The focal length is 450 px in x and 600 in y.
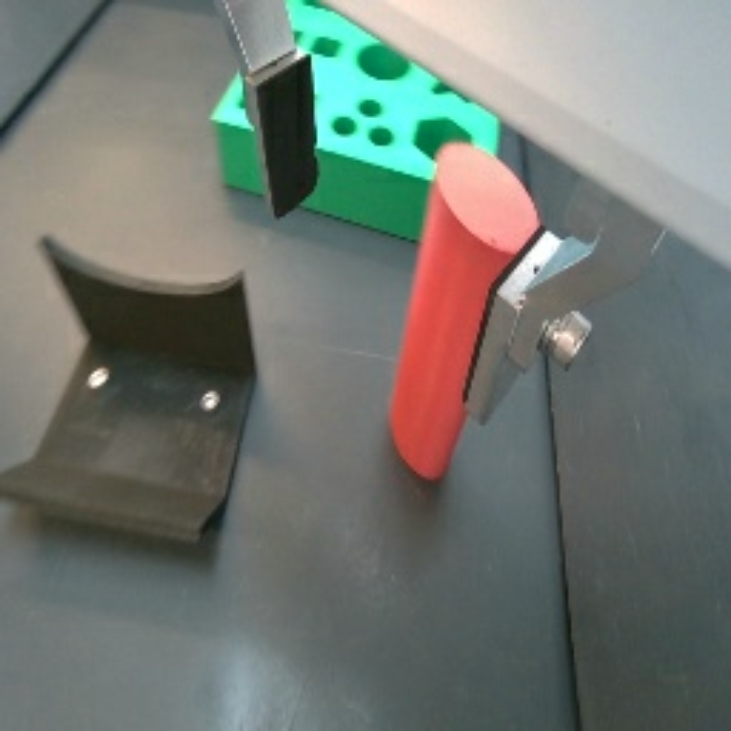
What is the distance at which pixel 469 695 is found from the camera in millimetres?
235

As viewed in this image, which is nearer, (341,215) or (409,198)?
(409,198)

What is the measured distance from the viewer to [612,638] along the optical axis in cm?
23.0

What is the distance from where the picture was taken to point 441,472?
285 mm

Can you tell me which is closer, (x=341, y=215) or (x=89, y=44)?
(x=341, y=215)

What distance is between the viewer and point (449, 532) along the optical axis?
274 millimetres

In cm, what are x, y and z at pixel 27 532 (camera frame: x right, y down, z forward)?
(-19.1, 7.3, 25.5)

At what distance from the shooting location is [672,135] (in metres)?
0.060

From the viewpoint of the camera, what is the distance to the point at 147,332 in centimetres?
29.4

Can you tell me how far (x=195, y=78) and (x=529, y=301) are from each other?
0.476m

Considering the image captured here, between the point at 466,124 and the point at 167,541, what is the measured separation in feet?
1.097

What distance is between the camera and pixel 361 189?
0.366m

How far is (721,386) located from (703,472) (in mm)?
38

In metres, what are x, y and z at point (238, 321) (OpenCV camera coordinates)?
(-0.073, -0.020, 0.274)

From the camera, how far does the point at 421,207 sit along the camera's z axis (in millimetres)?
363

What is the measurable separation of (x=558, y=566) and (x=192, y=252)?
0.317 metres

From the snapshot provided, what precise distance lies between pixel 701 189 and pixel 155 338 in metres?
0.297

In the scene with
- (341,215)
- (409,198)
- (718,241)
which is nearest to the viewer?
(718,241)

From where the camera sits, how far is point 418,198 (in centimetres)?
35.8

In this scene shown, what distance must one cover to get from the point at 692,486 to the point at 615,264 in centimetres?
19.3

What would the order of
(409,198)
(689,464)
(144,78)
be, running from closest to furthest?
(689,464)
(409,198)
(144,78)

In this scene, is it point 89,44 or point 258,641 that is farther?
point 89,44

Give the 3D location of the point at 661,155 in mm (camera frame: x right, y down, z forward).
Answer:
(43, -22, 62)
